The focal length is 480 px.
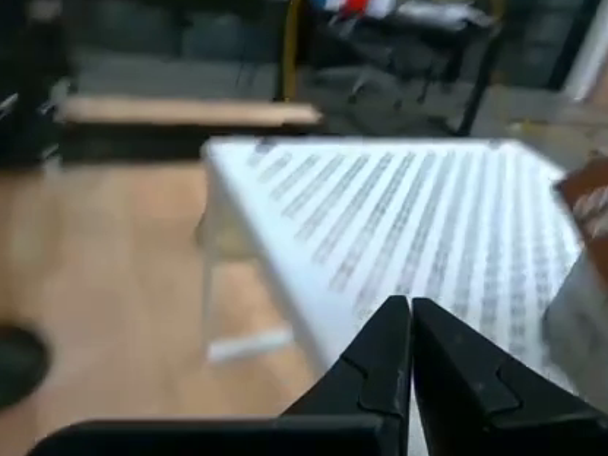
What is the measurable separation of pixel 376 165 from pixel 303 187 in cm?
5.8

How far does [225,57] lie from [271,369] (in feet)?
10.729

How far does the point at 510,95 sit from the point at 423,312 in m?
4.506

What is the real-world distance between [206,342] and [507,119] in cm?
383.3

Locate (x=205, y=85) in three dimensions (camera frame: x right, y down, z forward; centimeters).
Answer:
(-61.8, -91.7, 317.3)

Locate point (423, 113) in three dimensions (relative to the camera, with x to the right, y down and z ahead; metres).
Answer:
(0.918, -0.878, 3.550)

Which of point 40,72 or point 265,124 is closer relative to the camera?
point 40,72

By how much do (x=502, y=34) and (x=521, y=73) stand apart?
1536 mm

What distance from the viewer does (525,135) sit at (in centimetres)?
342.3

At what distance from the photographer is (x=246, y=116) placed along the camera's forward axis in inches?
27.07

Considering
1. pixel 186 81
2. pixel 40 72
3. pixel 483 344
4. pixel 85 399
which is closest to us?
pixel 483 344

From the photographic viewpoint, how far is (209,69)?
3408 mm

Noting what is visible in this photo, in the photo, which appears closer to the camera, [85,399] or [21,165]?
[85,399]

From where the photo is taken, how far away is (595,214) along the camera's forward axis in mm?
131

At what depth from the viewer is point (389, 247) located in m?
0.196

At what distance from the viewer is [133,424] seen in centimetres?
3.6

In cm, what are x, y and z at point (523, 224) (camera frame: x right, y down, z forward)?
(11.7, -0.2, 23.9)

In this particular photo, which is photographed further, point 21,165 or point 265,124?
point 265,124

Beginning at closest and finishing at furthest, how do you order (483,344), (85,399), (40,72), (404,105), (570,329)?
(483,344), (570,329), (85,399), (40,72), (404,105)

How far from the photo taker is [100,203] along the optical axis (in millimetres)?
471

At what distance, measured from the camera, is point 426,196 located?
9.58 inches

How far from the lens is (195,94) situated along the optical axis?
9.845ft

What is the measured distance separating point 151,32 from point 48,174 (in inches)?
118.36
